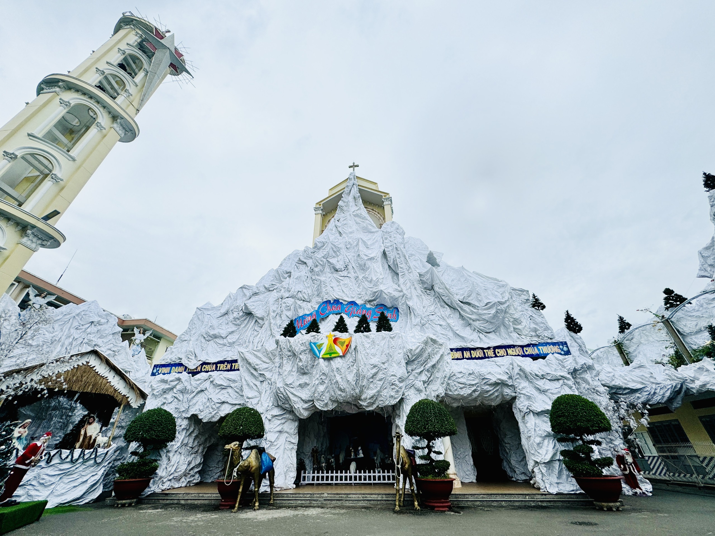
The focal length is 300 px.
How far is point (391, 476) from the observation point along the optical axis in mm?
12172

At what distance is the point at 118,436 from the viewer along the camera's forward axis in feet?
43.0

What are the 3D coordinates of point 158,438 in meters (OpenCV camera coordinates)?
(-7.22, 6.19, 10.74)

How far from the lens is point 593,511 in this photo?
812cm

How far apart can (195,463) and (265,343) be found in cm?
625

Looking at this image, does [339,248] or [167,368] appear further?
[339,248]

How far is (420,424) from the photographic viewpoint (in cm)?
909

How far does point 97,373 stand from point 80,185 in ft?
29.7

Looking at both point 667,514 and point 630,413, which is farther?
point 630,413

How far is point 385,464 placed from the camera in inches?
639

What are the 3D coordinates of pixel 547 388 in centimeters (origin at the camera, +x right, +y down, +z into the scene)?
(757, 480, 1178)

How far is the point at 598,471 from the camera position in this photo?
8555 millimetres

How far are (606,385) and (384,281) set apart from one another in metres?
11.4

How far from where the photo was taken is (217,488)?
12.2m

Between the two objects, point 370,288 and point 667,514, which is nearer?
point 667,514

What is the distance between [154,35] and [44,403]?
78.2 feet

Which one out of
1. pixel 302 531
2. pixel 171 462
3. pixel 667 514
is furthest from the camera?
pixel 171 462

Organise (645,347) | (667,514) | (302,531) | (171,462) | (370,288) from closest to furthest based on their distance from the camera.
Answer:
1. (302,531)
2. (667,514)
3. (171,462)
4. (370,288)
5. (645,347)

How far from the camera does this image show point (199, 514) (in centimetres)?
823

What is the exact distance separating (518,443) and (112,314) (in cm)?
2801

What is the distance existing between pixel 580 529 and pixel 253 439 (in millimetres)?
9931

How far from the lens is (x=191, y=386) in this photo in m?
14.0

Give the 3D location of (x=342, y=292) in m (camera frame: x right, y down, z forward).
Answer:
(-0.90, 1.50, 18.17)
